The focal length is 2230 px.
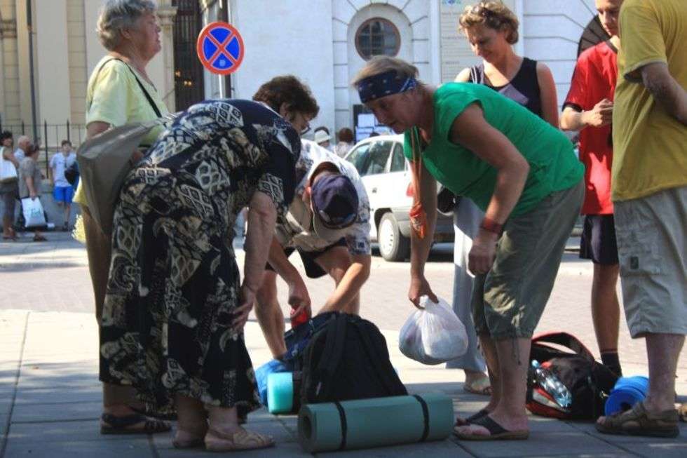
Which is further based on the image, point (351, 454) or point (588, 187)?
point (588, 187)

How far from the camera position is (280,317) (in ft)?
37.9

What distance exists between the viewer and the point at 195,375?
8568 mm

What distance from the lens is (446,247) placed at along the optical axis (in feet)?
100

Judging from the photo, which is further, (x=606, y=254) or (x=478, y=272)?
(x=606, y=254)

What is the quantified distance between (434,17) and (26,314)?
29.8 metres

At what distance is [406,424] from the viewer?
884cm

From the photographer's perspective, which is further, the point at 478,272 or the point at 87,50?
the point at 87,50

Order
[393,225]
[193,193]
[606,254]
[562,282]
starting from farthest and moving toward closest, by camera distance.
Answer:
[393,225] > [562,282] > [606,254] > [193,193]

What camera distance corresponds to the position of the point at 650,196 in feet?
30.0

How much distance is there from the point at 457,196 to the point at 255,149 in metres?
2.73

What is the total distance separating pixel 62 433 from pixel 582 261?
1645cm

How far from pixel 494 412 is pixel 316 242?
7.24 ft

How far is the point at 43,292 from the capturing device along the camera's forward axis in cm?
2228

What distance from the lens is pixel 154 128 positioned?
9186mm

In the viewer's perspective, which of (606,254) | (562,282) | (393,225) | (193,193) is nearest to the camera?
(193,193)

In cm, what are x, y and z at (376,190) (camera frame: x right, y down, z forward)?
(41, -49, 2836)

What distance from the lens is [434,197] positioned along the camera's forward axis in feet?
32.4

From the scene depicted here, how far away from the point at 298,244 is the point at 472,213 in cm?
90

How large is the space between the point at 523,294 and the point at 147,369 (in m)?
1.56

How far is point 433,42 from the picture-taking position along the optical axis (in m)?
47.1

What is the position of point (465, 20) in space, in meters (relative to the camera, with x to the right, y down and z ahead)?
(0.61, -1.03, 11.05)

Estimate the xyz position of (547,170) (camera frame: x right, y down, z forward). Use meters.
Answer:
(0.83, -0.24, 9.07)
